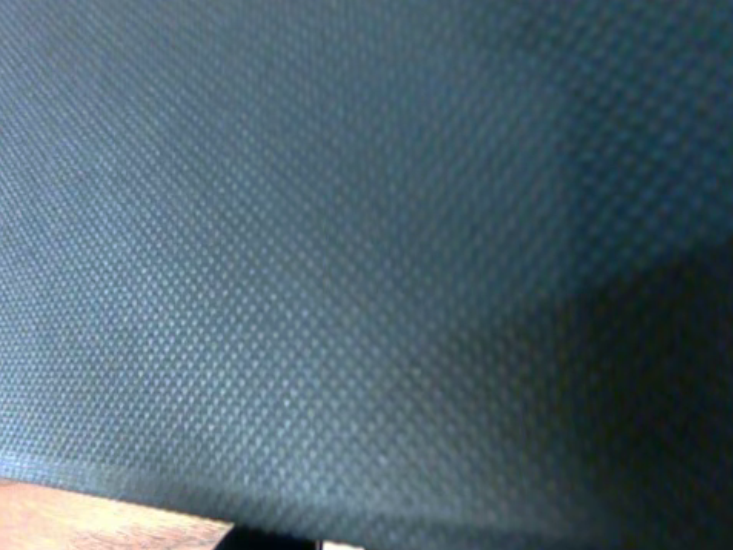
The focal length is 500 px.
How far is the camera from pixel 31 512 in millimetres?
184

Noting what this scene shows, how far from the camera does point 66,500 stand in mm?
175

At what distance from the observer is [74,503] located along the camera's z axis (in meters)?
0.173

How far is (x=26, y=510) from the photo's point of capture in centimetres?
18.5

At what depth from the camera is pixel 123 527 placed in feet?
0.528
